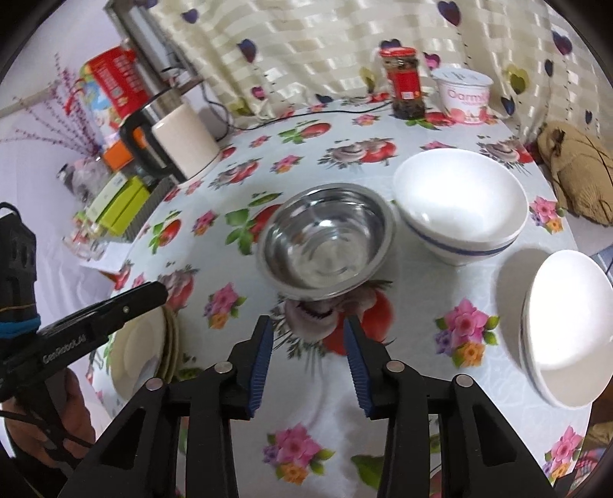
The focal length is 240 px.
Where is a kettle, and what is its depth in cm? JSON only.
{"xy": [182, 146], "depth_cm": 42.3}
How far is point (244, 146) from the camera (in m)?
0.502
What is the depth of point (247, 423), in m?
0.168
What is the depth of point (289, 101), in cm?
48.9
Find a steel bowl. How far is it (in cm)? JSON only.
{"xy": [326, 241], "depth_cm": 24.7}
